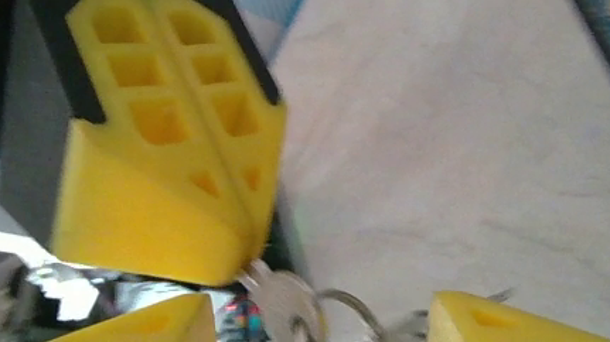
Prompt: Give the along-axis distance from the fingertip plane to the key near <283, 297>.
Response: Approx. 1.0 cm

